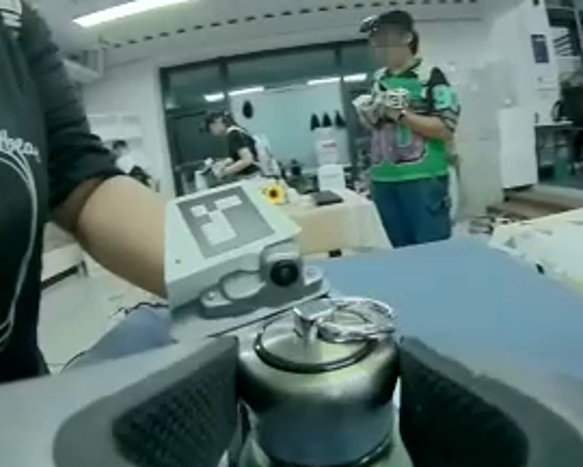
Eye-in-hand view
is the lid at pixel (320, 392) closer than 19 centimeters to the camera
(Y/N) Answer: Y
